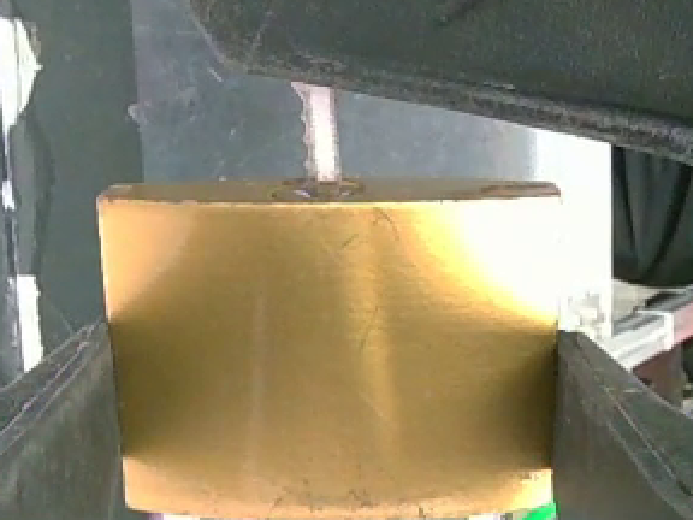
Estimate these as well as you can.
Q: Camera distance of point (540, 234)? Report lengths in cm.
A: About 13.2 cm.
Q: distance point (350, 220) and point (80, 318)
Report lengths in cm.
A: Roughly 28.2 cm in a straight line.
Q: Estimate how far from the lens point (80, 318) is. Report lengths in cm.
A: Close to 38.6 cm.
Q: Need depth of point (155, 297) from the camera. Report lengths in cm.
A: The depth is 13.6 cm.
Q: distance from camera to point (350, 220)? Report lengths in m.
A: It's roughly 0.128 m from the lens.
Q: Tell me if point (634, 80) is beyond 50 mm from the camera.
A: Yes
